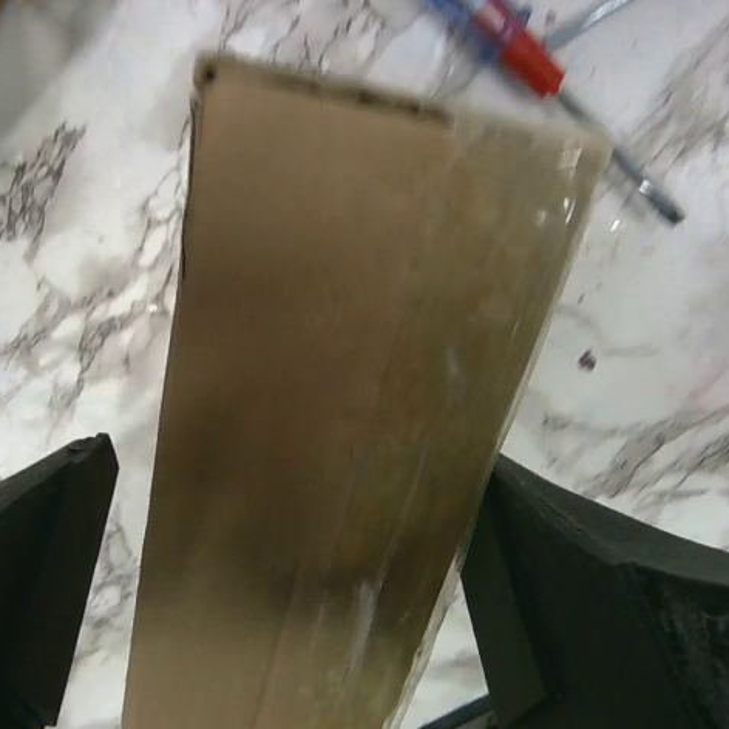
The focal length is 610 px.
Question: So is the box at x=380, y=238 left of the fingers, or right of them?
Answer: Right

